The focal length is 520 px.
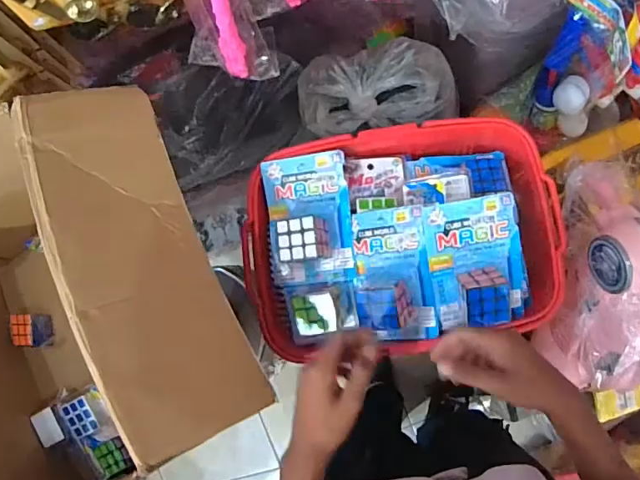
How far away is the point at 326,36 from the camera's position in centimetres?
135.3

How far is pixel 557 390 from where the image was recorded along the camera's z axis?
1.378 ft

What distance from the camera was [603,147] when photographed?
1.00 m

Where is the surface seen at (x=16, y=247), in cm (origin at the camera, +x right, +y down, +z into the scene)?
(-53.4, 2.8, 78.8)

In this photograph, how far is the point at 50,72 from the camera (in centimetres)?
80.0

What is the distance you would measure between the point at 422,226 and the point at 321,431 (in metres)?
0.28

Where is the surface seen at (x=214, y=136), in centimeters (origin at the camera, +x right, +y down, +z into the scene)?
(-23.1, -21.9, 107.9)

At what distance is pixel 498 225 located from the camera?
23.32 inches

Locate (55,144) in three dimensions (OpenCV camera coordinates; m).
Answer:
(-0.301, -0.098, 0.517)

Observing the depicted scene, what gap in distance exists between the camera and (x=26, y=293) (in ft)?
2.70

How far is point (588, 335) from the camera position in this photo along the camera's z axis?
74.1 centimetres

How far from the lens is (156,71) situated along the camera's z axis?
1.08 metres

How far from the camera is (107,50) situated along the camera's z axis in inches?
40.21
